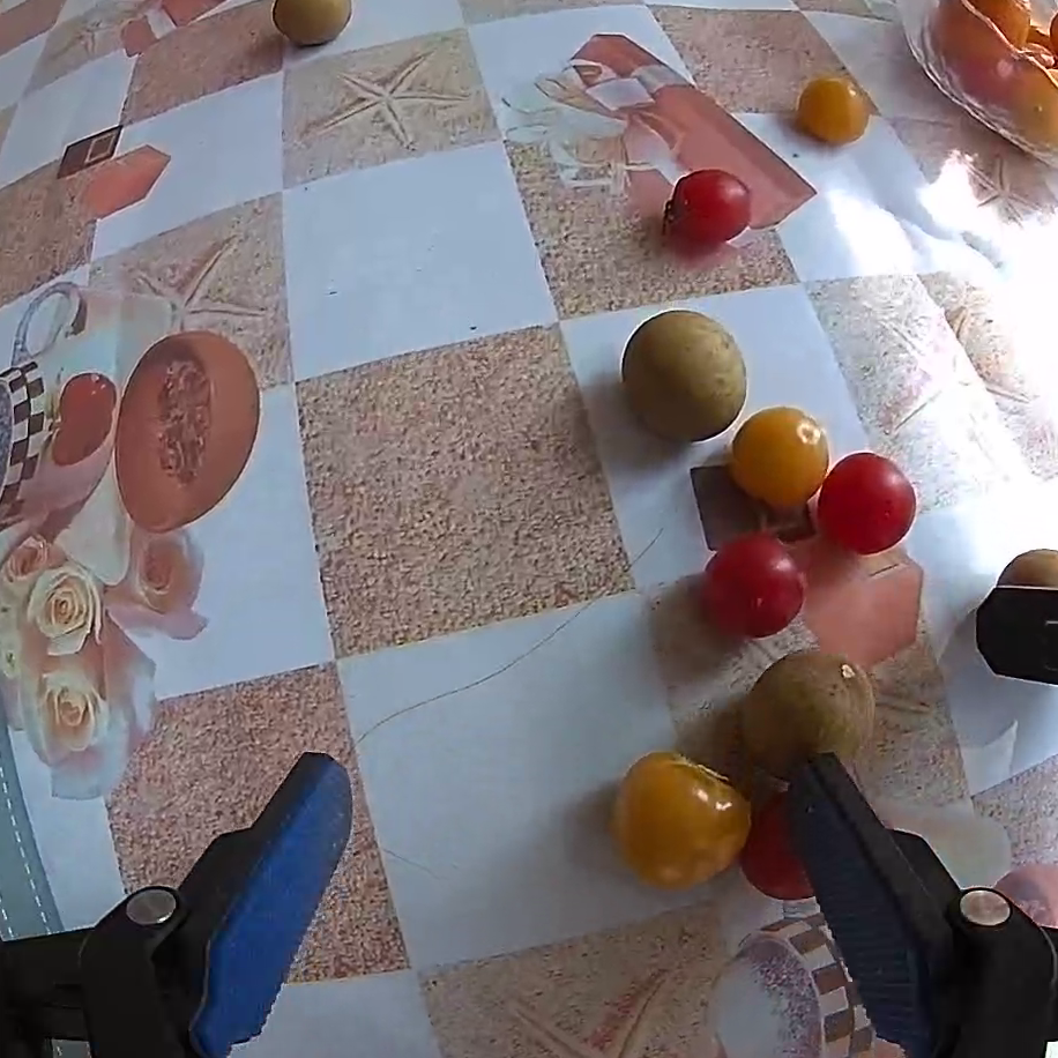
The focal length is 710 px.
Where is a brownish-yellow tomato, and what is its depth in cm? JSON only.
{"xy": [679, 820], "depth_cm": 11.6}
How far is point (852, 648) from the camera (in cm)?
14.5
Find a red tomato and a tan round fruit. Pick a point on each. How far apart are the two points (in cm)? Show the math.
Red tomato: at (865, 501), depth ≈ 13.5 cm
Tan round fruit: at (686, 371), depth ≈ 13.4 cm
Difference in the image plane ≈ 4.5 cm
Depth difference = 13.5 - 13.4 = 0.1 cm
Distance = sqrt(difference in the image plane^2 + depth difference^2) = sqrt(4.5^2 + 0.1^2) = 4.5 cm
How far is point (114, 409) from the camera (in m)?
0.152
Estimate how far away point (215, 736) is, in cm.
13.6
